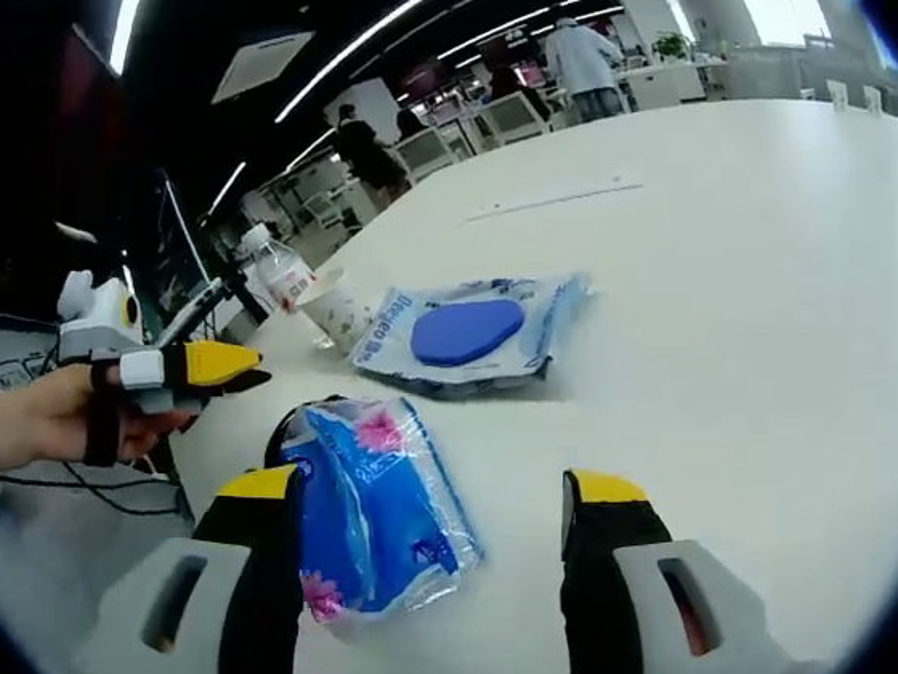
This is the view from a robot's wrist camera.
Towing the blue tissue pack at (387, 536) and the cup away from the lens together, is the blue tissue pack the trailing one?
Yes
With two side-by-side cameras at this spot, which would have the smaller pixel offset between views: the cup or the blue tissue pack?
The cup
